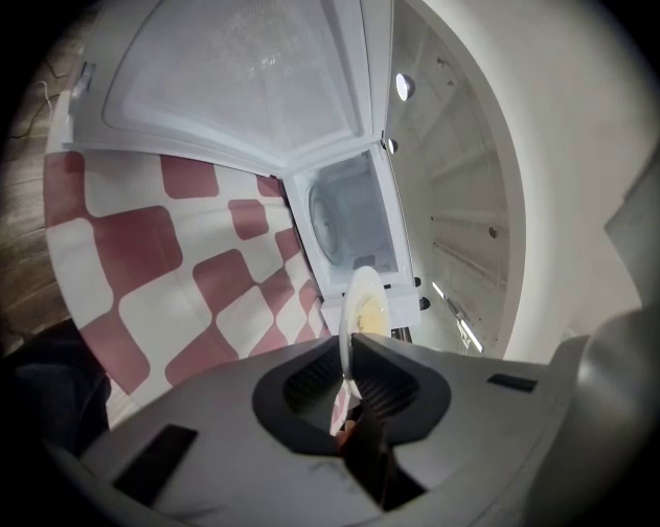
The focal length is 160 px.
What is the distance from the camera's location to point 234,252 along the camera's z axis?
21.0cm

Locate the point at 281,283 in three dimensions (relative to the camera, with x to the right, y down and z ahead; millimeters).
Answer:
(-93, 40, 300)

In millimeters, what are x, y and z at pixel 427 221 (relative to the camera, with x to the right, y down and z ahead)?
(2820, -1227, 4012)

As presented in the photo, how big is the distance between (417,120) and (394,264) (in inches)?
189.02

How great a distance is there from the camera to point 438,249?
3.920 metres

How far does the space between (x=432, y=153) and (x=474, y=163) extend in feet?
5.128

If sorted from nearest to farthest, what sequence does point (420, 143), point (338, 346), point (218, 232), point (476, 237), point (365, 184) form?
point (338, 346), point (218, 232), point (365, 184), point (476, 237), point (420, 143)

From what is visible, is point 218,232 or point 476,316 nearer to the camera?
point 218,232

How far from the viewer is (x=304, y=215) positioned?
34.3 cm

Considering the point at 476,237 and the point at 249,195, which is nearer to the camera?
the point at 249,195

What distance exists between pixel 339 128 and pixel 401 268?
0.972 ft

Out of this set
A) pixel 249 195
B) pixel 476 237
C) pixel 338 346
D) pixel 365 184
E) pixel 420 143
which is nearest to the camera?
pixel 338 346

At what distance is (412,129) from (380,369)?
5.326 meters

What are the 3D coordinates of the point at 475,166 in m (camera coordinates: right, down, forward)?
(2.521, -1.686, 1.823)

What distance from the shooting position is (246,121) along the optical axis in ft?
0.416

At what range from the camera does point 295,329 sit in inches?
12.17

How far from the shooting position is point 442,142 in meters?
2.419

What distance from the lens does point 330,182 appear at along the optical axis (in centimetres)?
51.4

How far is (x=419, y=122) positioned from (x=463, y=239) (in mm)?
3135

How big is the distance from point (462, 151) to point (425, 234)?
2.554 meters

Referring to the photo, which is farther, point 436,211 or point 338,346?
point 436,211

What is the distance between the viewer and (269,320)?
0.816ft

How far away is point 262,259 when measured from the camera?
0.261 metres
